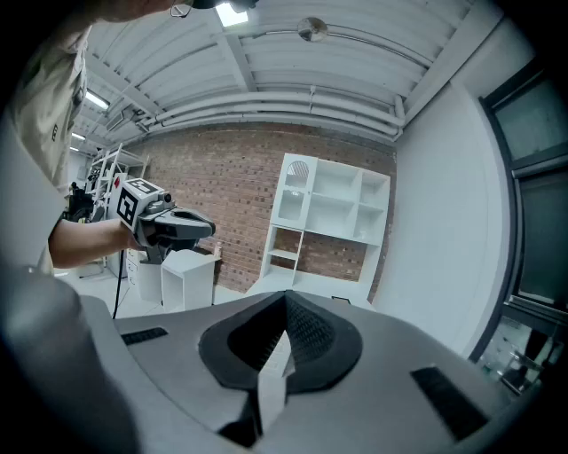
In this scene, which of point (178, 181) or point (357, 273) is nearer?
point (357, 273)

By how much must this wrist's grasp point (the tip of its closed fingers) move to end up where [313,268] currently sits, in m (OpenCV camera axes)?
(0.322, 0.413, 1.305)

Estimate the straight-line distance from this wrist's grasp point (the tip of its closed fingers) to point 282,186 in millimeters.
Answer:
1086

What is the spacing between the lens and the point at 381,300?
118.0 cm

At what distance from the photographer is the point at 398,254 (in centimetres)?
111.7

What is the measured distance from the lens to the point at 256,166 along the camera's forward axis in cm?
147.6

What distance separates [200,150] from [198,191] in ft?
2.04

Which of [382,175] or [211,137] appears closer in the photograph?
[382,175]

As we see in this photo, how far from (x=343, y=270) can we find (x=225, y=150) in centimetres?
206.8

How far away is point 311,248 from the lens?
141.7cm

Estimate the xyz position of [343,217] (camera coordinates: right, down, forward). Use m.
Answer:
(0.602, -0.084, 1.299)

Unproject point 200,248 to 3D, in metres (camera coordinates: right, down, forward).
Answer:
(-1.096, 0.296, 1.544)

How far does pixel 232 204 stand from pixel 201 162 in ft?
2.64

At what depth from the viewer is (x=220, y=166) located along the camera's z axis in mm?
1531

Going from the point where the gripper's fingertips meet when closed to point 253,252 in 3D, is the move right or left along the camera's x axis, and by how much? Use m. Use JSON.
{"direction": "left", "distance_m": 0.354}

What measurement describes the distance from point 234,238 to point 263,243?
1.154ft

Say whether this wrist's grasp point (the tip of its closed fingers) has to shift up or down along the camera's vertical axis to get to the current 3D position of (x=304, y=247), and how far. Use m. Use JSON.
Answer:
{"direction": "down", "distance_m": 0.186}

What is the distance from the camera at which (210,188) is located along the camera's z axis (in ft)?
5.08

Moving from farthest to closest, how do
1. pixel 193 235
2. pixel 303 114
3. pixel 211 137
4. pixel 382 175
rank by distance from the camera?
pixel 211 137 → pixel 303 114 → pixel 382 175 → pixel 193 235

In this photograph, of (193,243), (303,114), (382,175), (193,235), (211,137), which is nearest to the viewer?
(193,235)

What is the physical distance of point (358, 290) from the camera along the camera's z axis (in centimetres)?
120.0

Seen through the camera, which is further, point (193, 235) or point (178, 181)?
point (178, 181)

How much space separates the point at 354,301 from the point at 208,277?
1494mm

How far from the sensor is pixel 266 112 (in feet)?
4.29

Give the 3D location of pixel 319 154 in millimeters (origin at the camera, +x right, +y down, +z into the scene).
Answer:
(388, -813, 1395)

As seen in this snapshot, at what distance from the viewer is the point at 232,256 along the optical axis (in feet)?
4.97

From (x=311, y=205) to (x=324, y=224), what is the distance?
23.5 centimetres
